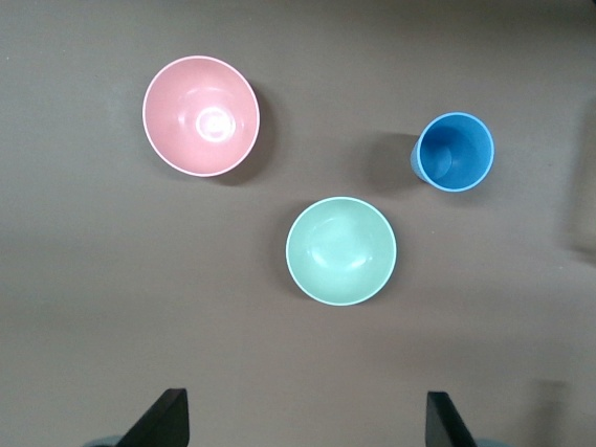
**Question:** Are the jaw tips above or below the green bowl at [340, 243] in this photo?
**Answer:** Below.

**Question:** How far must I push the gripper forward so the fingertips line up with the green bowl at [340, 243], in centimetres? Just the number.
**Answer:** 38.7

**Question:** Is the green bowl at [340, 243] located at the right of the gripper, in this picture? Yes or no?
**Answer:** Yes.

